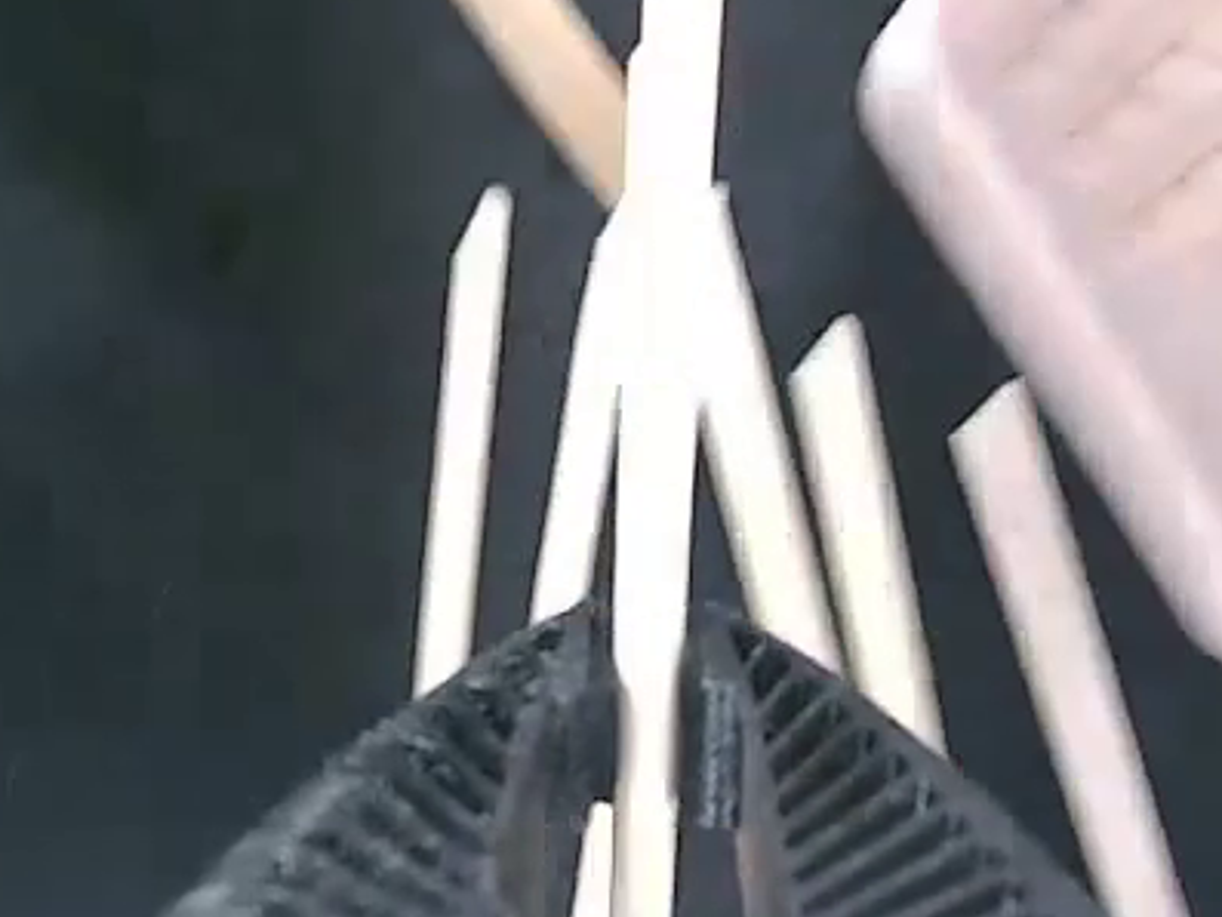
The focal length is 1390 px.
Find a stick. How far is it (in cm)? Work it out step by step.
Pixel: (998, 444)
Opposite edges: (1044, 730), (1123, 704)
Apparent size = sqrt((1123 - 1044)^2 + (730 - 704)^2) = 83 px
Physical size: about 1.6 cm
Depth = focal length * physical size / apparent size = 1390 * 1.6 / 83 = 26.8 cm
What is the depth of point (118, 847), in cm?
22.3
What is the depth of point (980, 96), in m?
0.227
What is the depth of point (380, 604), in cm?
23.6
